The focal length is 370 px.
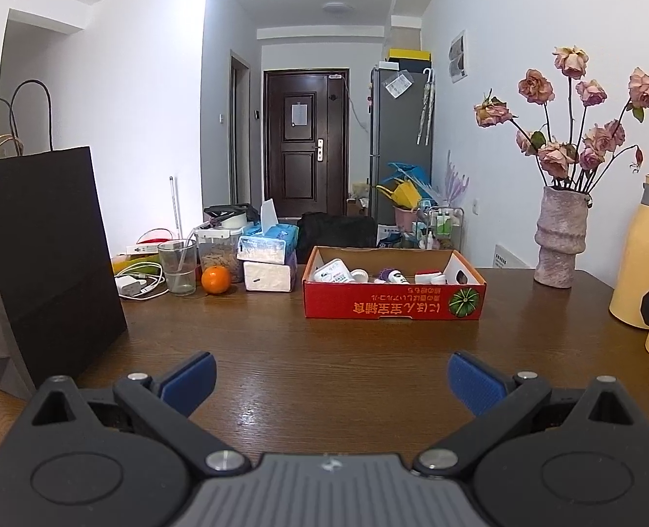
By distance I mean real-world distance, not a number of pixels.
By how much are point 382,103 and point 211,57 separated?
1.57m

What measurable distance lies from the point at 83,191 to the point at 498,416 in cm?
58.7

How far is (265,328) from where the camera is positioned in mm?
596

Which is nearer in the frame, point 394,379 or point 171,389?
point 171,389

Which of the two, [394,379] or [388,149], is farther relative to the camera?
[388,149]

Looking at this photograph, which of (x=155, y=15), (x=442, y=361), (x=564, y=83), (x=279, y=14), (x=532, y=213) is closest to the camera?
(x=442, y=361)

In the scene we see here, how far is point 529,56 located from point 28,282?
1.76 m

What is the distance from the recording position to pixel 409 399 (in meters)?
0.42

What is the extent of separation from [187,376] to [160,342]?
0.49 metres

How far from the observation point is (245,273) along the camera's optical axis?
0.74 m

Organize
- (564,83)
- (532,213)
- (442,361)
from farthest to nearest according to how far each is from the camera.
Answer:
(532,213) > (564,83) > (442,361)

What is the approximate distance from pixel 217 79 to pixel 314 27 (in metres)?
1.90

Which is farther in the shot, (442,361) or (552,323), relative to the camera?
(552,323)

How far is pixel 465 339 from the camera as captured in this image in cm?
55.1

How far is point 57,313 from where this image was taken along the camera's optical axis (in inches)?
15.77

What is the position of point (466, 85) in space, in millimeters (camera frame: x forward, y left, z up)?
(2047, -916, 1165)

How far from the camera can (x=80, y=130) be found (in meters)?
2.67

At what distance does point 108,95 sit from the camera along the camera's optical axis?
2.57 m

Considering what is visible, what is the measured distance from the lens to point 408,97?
293.2cm

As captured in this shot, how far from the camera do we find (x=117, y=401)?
0.08 meters

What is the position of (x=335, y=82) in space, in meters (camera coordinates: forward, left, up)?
(4.439, -0.135, 2.412)

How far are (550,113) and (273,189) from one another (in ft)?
13.57

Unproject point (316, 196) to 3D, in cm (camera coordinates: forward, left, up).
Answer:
(492.4, 10.5, 91.4)
